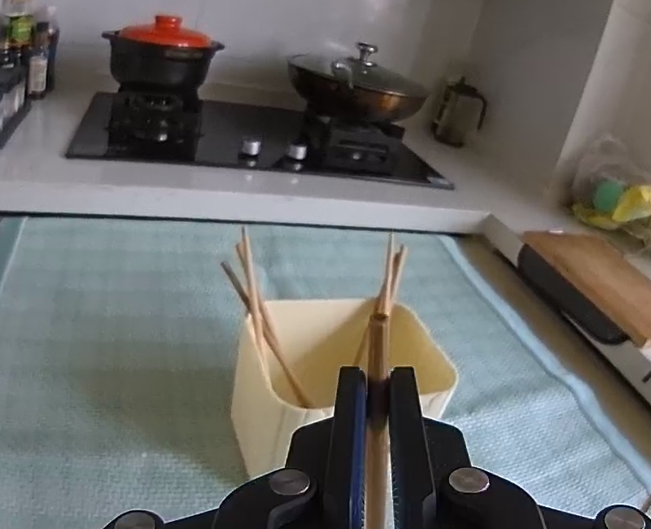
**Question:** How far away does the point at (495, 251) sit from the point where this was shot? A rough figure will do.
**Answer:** 93 centimetres.

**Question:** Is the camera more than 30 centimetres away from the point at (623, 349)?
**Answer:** Yes.

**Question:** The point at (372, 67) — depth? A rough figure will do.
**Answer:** 101 centimetres.

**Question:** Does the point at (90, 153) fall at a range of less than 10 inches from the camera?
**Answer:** No.

